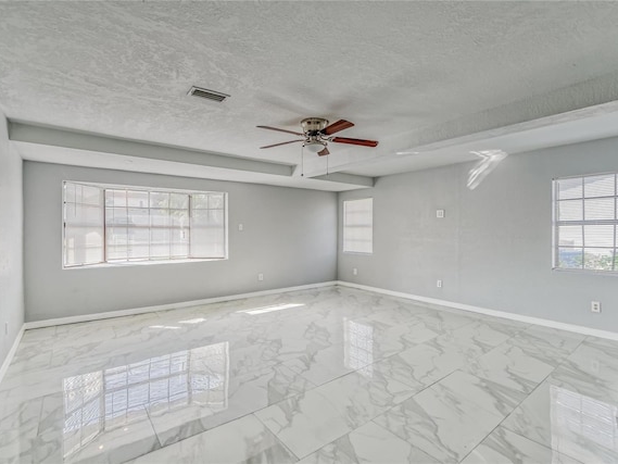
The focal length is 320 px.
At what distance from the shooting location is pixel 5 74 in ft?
7.67

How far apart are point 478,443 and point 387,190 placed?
4.86 metres

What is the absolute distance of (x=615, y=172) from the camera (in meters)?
3.62

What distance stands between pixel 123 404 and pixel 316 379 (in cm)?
150

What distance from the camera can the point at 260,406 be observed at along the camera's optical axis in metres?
2.41

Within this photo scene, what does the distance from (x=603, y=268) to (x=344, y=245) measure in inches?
179

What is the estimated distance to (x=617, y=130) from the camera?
3425 millimetres

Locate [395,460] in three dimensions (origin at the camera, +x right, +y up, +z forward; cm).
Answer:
(50, -130, 182)

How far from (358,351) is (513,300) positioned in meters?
2.62

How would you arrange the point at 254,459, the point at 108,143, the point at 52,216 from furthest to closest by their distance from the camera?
the point at 52,216 → the point at 108,143 → the point at 254,459

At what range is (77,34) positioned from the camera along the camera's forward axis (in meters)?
1.86

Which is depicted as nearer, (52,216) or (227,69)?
(227,69)

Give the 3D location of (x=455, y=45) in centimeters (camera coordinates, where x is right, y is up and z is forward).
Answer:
(88, 112, 190)

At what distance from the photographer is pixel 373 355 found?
3.33m

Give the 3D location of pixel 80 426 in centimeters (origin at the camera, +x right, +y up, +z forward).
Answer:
(-153, -131, 224)

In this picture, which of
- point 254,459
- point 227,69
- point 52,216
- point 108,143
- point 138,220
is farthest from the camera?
point 138,220

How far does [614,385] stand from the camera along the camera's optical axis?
260 centimetres

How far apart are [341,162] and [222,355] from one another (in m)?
2.82

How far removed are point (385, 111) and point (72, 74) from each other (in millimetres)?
2449

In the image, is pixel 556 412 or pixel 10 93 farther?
pixel 10 93

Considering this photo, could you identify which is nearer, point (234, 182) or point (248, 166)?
point (248, 166)

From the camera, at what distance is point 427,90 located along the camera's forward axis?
253cm

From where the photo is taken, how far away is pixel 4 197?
10.4ft
